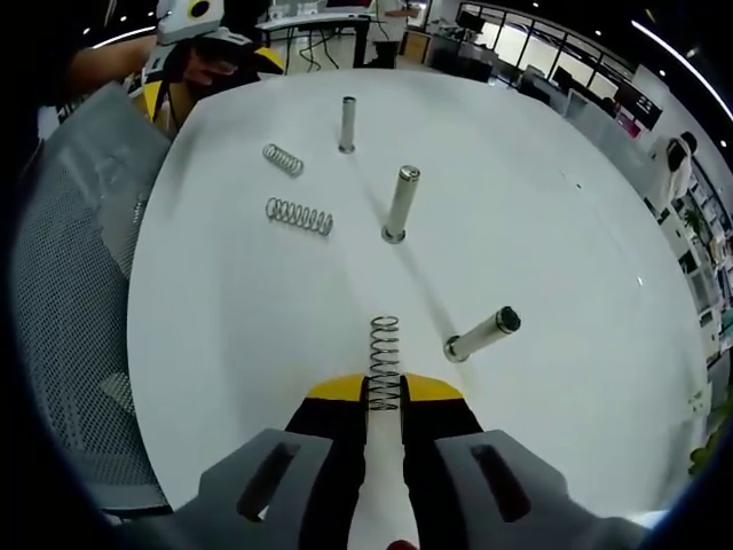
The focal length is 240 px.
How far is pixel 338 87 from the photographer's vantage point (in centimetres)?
34.3

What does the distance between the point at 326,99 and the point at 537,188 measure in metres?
0.333

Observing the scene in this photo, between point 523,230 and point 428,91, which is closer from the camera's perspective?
point 523,230

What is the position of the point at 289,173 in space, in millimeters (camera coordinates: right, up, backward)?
(-79, 90, -199)

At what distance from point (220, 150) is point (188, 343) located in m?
0.224

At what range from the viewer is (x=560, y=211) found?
228 mm

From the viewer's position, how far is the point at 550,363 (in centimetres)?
13.2

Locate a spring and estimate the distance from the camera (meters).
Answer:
(386,344), 0.132 meters

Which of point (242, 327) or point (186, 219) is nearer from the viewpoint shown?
point (242, 327)

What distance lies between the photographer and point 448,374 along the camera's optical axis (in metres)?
0.126

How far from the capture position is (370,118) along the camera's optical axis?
0.898ft

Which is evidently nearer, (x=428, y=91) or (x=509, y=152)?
(x=509, y=152)

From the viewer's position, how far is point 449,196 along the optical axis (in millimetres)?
204

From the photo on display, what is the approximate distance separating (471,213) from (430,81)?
0.468 m

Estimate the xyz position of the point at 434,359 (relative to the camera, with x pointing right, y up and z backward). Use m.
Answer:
(0.034, -0.050, -0.130)

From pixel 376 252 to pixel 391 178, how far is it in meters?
0.085

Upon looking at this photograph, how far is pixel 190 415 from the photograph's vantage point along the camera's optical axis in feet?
0.302

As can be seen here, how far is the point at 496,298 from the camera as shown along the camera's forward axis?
0.155m
